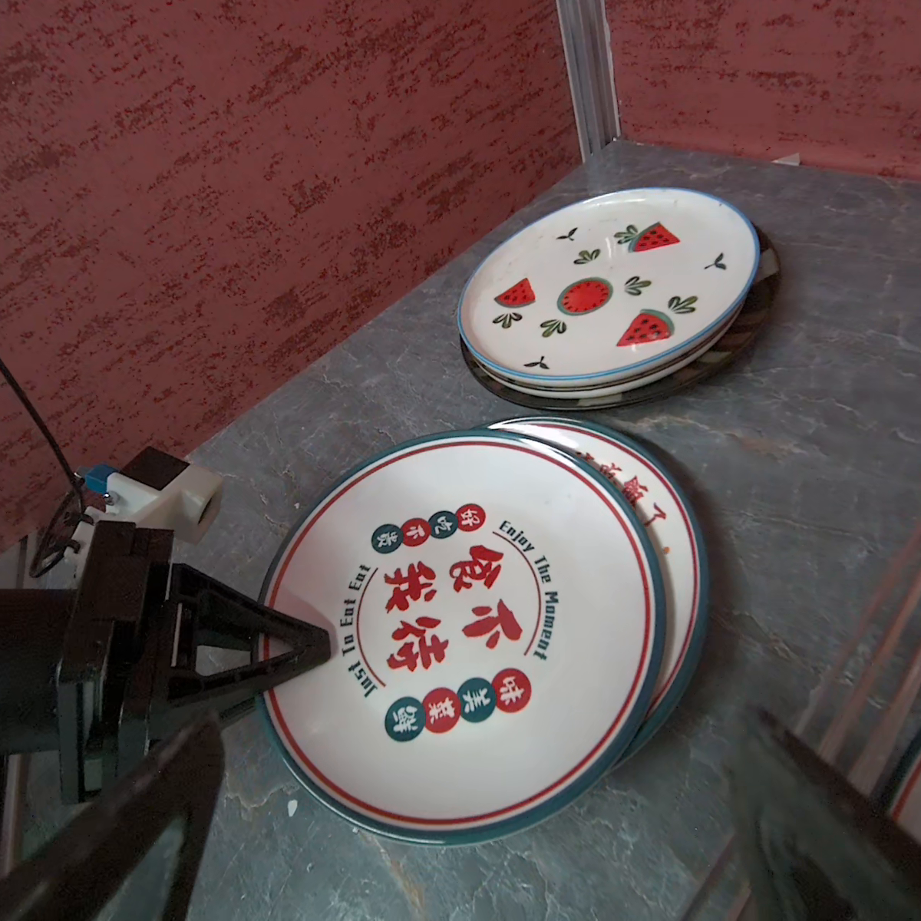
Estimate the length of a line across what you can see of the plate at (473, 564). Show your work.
Real size ≈ 19.6 cm
Edges: (462, 843), (465, 432)
Apparent size = √((465 − 462)² + (843 − 432)²) = 411 px
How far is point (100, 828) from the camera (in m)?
0.068
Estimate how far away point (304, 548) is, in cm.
31.0
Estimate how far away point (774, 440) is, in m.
0.289
